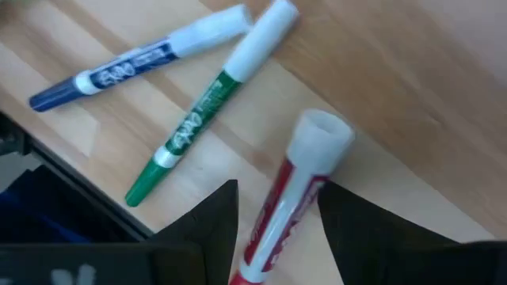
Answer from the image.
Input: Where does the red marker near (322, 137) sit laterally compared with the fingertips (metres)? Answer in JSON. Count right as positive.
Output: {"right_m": 0.011}
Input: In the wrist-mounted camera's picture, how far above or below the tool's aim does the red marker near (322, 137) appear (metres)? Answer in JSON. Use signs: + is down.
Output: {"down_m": -0.029}
